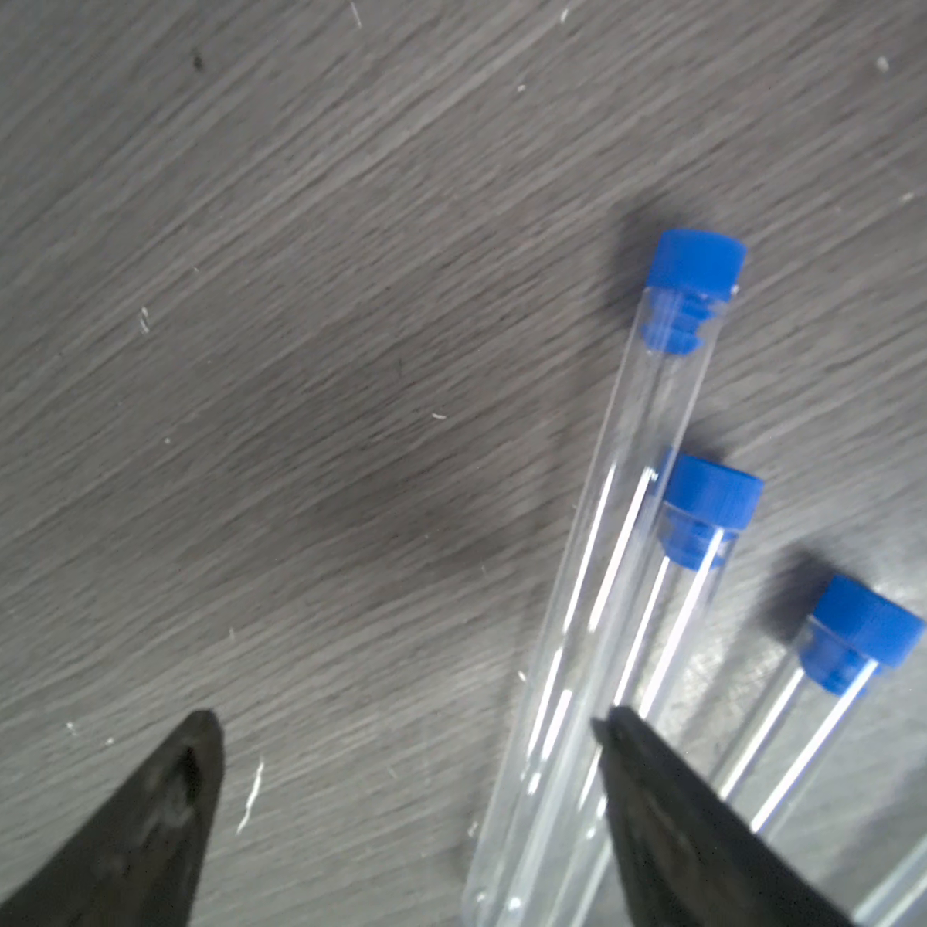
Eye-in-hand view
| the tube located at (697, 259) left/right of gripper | right |
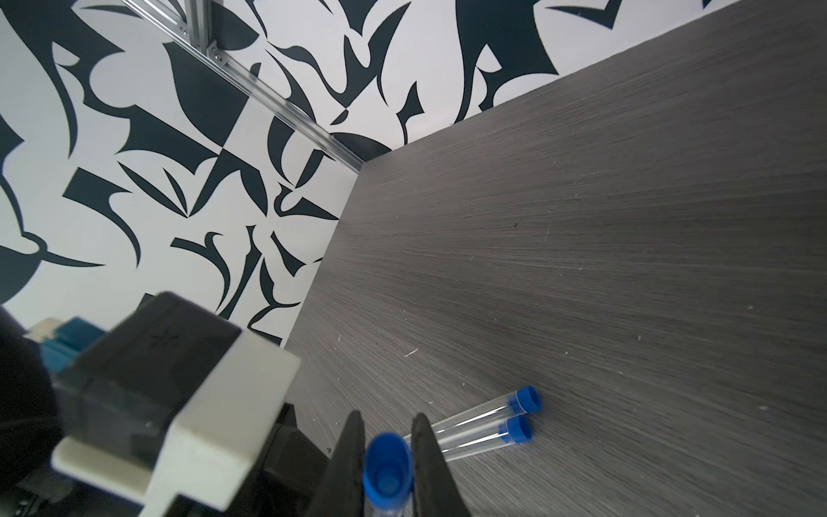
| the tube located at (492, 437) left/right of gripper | right |
